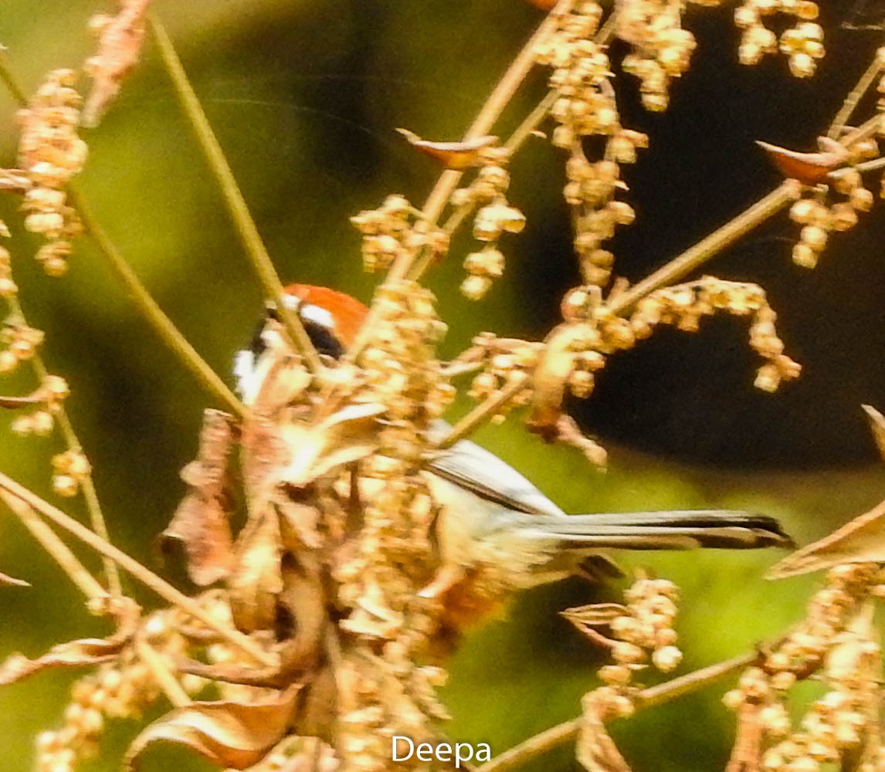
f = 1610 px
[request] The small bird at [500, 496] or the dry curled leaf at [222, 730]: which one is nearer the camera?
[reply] The dry curled leaf.
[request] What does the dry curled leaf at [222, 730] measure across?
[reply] About 1.0 cm.
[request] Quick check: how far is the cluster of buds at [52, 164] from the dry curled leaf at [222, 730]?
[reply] About 9.0 cm.
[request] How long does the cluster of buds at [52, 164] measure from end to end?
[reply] About 3.1 cm.
